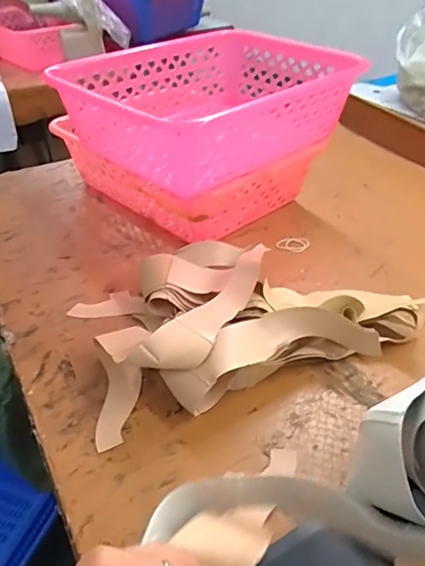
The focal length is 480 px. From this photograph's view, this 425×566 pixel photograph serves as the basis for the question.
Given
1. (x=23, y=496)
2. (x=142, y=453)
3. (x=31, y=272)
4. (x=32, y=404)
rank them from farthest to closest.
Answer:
(x=23, y=496) → (x=31, y=272) → (x=32, y=404) → (x=142, y=453)

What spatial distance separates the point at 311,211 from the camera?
850 mm

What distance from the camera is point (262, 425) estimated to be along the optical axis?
1.659 feet

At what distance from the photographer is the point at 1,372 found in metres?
0.630

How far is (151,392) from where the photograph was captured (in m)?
0.543

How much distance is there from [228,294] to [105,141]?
315 mm

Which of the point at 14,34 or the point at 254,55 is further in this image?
the point at 14,34

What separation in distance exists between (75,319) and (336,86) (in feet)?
1.674

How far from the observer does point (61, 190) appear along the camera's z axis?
0.934 meters

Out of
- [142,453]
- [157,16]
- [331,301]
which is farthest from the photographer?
[157,16]

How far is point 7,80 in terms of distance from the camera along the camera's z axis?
1418 millimetres

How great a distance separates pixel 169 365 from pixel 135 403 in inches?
2.99

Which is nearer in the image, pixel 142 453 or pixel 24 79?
pixel 142 453

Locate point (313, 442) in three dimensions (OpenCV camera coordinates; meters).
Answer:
(0.105, 0.167, 0.488)

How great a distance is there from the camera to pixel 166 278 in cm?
61.3

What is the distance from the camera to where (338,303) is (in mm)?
598

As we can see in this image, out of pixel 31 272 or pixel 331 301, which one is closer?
pixel 331 301

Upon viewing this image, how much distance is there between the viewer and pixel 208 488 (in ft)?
1.121

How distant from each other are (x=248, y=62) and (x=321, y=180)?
9.92 inches

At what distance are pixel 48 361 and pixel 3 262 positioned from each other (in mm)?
237

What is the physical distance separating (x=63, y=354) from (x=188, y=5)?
1.435m

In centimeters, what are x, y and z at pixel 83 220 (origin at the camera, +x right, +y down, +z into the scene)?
(-22.5, -10.9, 84.9)

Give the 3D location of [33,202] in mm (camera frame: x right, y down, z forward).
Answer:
(-328, -146, 897)
